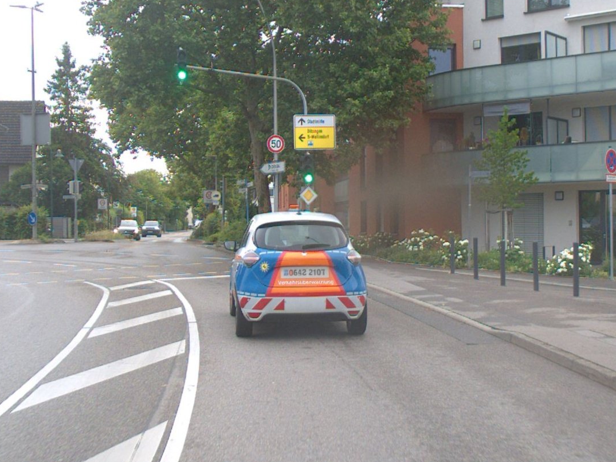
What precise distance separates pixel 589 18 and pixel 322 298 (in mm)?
25615

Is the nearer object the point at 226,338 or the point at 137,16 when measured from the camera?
the point at 226,338

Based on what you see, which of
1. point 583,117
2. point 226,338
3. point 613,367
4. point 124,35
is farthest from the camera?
point 583,117

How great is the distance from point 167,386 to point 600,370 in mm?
4067

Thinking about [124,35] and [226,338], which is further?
[124,35]

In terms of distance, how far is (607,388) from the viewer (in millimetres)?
8226

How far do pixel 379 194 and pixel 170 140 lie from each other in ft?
72.8

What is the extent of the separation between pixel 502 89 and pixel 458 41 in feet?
13.6

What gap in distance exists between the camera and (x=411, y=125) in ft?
119

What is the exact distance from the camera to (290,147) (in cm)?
3223

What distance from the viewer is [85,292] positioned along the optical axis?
20572 millimetres

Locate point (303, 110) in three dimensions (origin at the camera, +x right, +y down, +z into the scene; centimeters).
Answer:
(-17, -399, 3215)

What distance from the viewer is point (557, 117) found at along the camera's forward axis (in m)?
33.9

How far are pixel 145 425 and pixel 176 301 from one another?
10.4m

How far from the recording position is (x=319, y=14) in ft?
99.1

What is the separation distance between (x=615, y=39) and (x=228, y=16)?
13.8 meters

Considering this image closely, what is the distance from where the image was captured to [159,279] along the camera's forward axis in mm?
23096

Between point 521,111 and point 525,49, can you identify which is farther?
point 525,49

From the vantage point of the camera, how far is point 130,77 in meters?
32.0

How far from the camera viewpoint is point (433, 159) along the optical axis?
3558 centimetres

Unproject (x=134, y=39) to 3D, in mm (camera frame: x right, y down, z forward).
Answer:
(-5795, -6082, 30932)

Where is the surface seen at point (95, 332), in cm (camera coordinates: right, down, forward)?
(-292, 133, 1285)

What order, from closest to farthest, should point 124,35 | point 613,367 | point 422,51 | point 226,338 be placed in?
1. point 613,367
2. point 226,338
3. point 124,35
4. point 422,51
